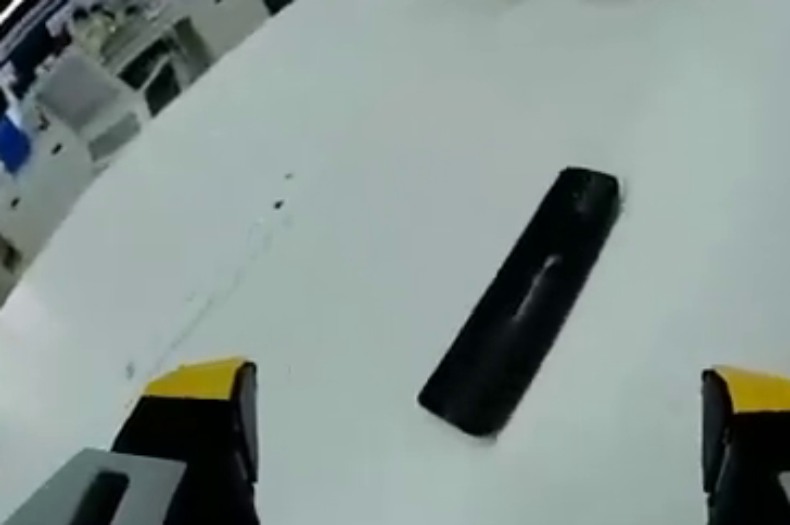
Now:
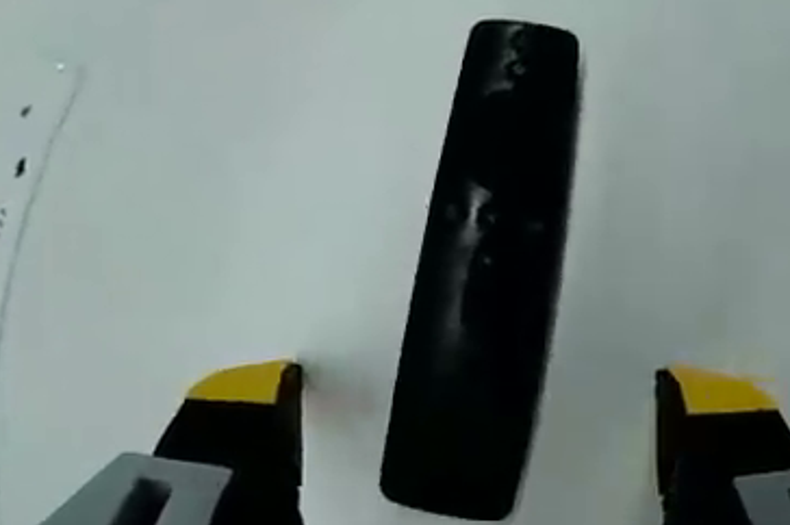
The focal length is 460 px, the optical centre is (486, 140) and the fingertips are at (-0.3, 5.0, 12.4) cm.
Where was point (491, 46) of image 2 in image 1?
[567, 181]
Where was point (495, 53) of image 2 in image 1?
[568, 185]
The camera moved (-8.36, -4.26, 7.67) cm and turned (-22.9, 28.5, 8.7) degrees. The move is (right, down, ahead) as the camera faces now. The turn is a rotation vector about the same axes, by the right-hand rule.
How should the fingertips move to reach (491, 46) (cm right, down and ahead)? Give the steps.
Match in image 1: (567, 181)
Lens distortion: small
With the camera's turn undone = (567, 181) rotated by (22.9, -28.5, -8.7) degrees = (318, -8)
Parallax in x = 318 − 491 = -173 px
Pixels from centre = 318 − 486 = -168 px
Depth = (focal length × move right − pixels from centre × move ahead) ÷ parallax = (460 × (-8.36) − (-168) × 7.67) ÷ (-173) = (-3845.6 − (-1288.56)) ÷ (-173) = -2557.04 ÷ (-173) = 14.8 cm
Right of the camera = (x − centre x) × depth ÷ focal length = (491 − 486) × 14.8 ÷ 460 = 0.2 cm
Down from the camera = (y − centre y) × depth ÷ focal length = (46 − 140) × 14.8 ÷ 460 = -3.0 cm
Offset = (right, down, depth) − fingertips = (0.2, -3.0, 14.8) − (-0.3, 5.0, 12.4) = (0.5, -8.0, 2.4) cm
Between the fingers? no
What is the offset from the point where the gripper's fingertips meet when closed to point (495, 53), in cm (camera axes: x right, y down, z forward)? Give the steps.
Match in image 1: (568, 185)
Lens distortion: small
With the camera's turn undone = (568, 185) rotated by (22.9, -28.5, -8.7) degrees = (320, -4)
Parallax in x = 320 − 495 = -175 px
Pixels from centre = 320 − 486 = -166 px
Depth = (focal length × move right − pixels from centre × move ahead) ÷ parallax = (460 × (-8.36) − (-166) × 7.67) ÷ (-175) = (-3845.6 − (-1273.22)) ÷ (-175) = -2572.38 ÷ (-175) = 14.7 cm
Right of the camera = (x − centre x) × depth ÷ focal length = (495 − 486) × 14.7 ÷ 460 = 0.3 cm
Down from the camera = (y − centre y) × depth ÷ focal length = (53 − 140) × 14.7 ÷ 460 = -2.8 cm
Offset = (right, down, depth) − fingertips = (0.3, -2.8, 14.7) − (-0.3, 5.0, 12.4) = (0.6, -7.8, 2.3) cm
Between the fingers? no
